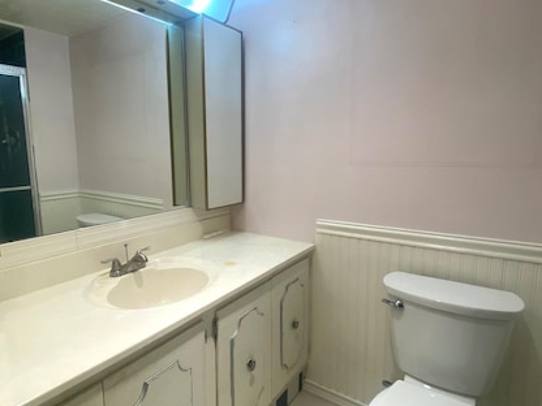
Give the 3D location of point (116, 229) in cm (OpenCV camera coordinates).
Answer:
(-68, 12, 141)

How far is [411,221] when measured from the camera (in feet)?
5.01

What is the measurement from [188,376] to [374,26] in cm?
155

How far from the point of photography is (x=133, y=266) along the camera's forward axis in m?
1.36

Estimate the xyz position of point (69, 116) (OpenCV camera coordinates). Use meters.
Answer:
(-0.82, -0.35, 1.28)

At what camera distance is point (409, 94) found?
1.45 metres

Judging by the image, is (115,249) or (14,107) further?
(115,249)

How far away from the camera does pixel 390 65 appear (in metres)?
1.47

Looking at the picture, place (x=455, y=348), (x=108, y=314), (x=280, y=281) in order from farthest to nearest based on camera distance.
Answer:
(x=280, y=281)
(x=455, y=348)
(x=108, y=314)

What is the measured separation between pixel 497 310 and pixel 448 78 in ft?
2.86

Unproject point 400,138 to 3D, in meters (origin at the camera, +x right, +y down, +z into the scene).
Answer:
(0.54, -0.28, 1.49)

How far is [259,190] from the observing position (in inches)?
74.8

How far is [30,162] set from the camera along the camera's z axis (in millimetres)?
1162

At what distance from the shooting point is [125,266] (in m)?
1.35

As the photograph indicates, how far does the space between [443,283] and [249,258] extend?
795mm

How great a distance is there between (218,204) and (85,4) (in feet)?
3.52

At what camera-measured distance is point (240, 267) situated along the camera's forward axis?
141 cm

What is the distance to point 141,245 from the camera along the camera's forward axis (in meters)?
1.50

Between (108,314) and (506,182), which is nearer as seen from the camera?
(108,314)

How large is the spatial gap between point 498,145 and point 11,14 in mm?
1831

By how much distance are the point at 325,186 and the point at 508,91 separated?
787mm

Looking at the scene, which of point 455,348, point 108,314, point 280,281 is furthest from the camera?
point 280,281

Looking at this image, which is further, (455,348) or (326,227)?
(326,227)
